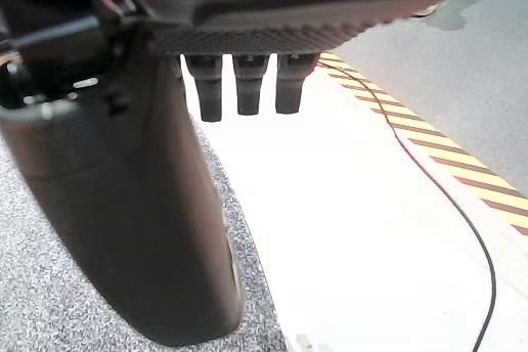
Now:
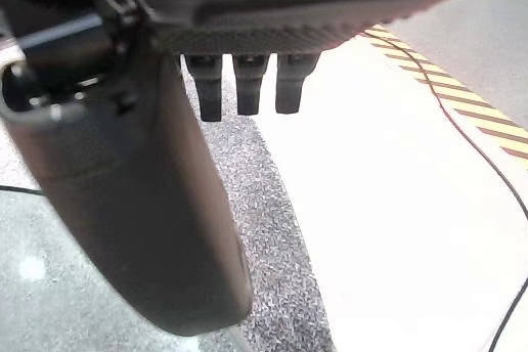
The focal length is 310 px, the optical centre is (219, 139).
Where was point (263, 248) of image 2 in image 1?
hidden
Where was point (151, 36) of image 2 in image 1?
on the gripper
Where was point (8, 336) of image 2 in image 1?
out of view
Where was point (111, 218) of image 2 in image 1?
on the gripper
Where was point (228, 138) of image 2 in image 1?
hidden
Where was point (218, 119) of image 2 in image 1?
on the gripper
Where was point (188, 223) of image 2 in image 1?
on the gripper
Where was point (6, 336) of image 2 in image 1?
out of view
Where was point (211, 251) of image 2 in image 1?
on the gripper
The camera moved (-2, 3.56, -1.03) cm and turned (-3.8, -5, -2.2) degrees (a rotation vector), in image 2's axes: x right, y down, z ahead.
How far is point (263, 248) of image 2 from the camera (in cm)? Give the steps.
In image 1: hidden, so can't triangulate
Depth by eye ≈ 42.8 cm
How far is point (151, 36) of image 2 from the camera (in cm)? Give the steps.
In image 1: it moves with the camera, so can't triangulate
Depth by eye ≈ 5.7 cm
